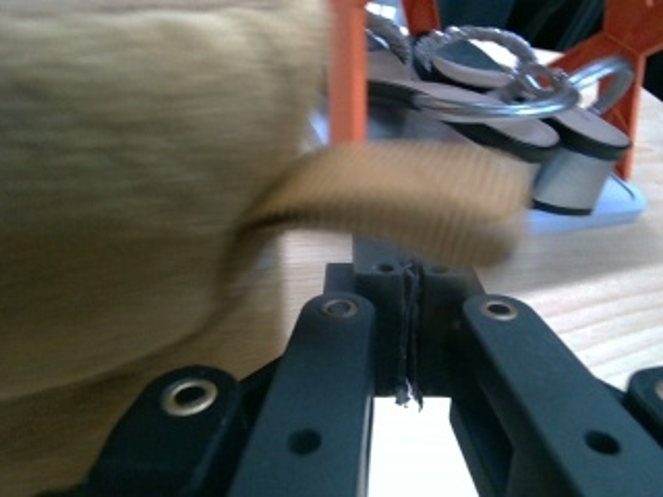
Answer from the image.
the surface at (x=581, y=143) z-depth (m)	0.240
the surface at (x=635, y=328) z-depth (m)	0.234
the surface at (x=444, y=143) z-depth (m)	0.250
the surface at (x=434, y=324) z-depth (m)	0.085
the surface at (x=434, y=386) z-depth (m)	0.087
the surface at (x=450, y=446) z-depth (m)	0.165
